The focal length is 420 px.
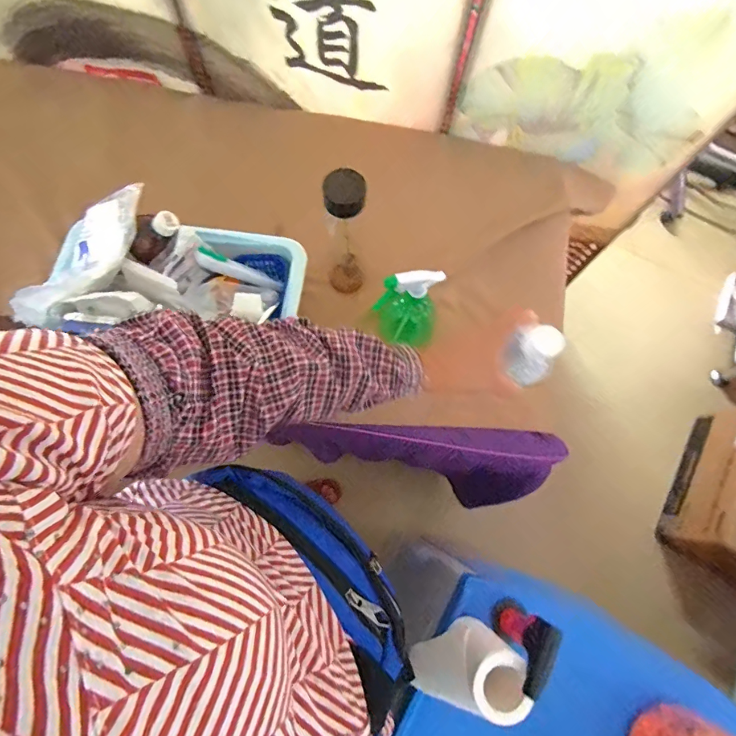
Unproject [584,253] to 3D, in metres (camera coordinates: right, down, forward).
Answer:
(0.603, -0.320, 1.166)

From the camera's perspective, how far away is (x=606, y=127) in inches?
31.28

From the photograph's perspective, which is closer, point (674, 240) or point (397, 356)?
point (397, 356)

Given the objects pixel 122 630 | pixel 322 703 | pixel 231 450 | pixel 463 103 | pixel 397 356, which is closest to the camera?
pixel 122 630

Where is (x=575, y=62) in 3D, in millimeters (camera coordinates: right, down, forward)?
(346, -510, 698)

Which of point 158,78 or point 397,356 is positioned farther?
point 158,78

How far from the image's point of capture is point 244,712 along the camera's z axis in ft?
0.546

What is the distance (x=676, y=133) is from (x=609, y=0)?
297 millimetres

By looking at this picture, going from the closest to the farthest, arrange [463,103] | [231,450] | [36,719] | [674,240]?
[36,719] < [231,450] < [463,103] < [674,240]

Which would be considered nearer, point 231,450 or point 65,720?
point 65,720

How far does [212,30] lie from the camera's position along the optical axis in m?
0.764

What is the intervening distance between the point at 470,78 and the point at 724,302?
137.0 centimetres

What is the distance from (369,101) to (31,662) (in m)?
0.929

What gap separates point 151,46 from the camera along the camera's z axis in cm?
82.6

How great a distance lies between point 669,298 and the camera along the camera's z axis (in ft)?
5.418

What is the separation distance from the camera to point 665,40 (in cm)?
64.5

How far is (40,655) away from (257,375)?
209 mm

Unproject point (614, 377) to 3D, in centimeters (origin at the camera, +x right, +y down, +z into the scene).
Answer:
(106.3, 4.1, 180.7)

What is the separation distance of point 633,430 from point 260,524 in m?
1.868

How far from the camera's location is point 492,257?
0.778 m

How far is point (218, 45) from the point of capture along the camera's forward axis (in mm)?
790

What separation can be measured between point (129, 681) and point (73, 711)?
0.017m

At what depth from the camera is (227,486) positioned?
35.7 cm
